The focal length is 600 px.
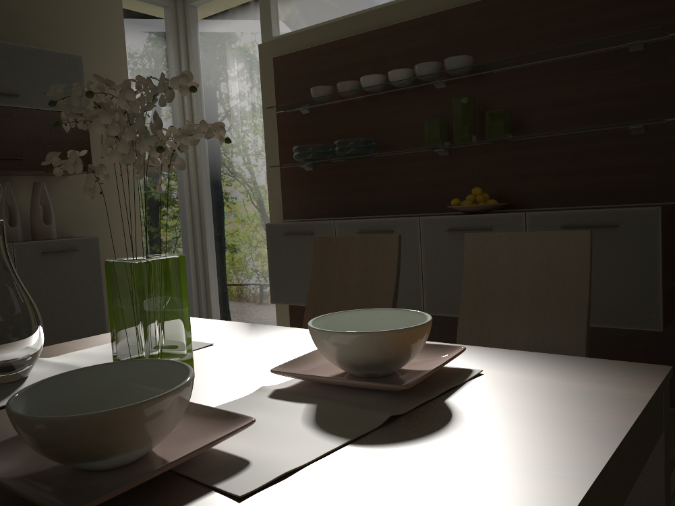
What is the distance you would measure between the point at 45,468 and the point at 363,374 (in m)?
0.52

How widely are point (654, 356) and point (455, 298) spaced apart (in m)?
1.04

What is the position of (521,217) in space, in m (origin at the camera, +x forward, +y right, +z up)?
(3.07, 0.94, 0.18)

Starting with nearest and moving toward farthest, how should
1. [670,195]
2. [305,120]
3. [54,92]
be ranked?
[54,92] < [670,195] < [305,120]

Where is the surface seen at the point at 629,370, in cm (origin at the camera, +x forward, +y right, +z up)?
(108, 53, -21)

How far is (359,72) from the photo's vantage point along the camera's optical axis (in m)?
3.99

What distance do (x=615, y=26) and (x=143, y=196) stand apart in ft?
11.9

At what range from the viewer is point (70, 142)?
3974 millimetres

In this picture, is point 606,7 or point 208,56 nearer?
point 606,7

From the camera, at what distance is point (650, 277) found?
273 centimetres

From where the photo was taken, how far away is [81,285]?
404 centimetres

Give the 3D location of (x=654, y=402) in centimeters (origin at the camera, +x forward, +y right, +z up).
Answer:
(96, 51, -24)

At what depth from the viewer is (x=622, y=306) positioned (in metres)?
2.81

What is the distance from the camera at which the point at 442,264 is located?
3.37 meters

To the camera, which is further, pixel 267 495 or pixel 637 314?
pixel 637 314

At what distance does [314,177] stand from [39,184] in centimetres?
185

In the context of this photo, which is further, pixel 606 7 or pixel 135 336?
pixel 606 7

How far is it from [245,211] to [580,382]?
4180 mm

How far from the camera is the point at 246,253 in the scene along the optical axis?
16.5 feet

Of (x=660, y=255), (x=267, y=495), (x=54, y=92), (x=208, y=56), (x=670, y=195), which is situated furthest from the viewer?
(x=208, y=56)

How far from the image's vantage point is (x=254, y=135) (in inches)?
191

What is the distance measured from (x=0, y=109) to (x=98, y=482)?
11.7 ft

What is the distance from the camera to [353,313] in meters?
1.23
